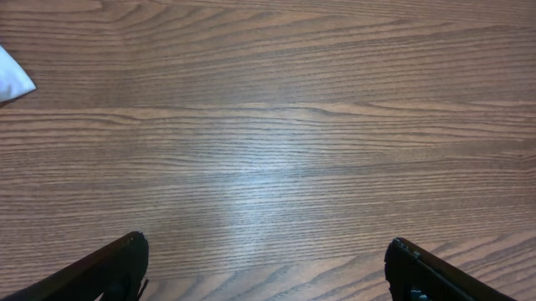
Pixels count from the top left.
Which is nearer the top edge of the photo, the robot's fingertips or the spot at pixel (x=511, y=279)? the robot's fingertips
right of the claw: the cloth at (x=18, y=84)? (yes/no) no
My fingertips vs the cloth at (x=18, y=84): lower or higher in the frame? lower
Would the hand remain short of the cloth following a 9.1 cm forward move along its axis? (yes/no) yes
